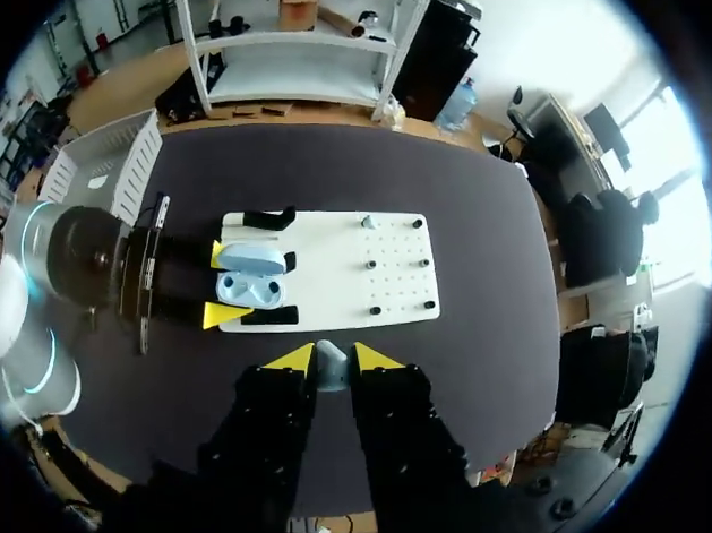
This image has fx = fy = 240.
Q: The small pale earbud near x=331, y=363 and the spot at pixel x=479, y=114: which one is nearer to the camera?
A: the small pale earbud near x=331, y=363
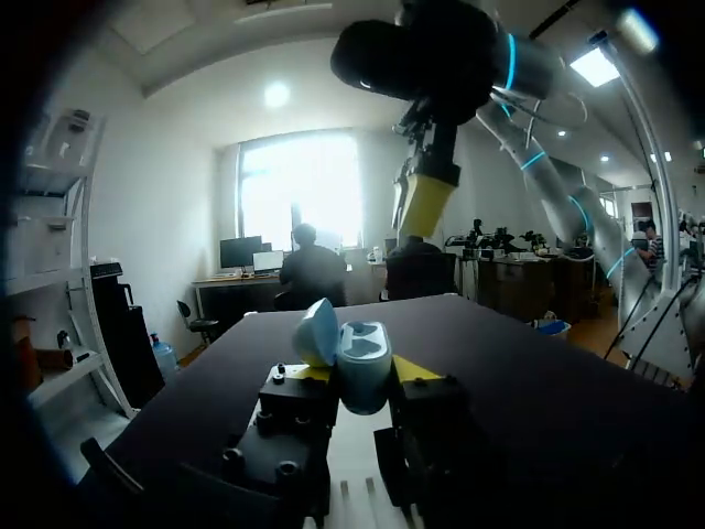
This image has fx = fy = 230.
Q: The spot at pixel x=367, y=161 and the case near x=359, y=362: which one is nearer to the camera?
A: the case near x=359, y=362
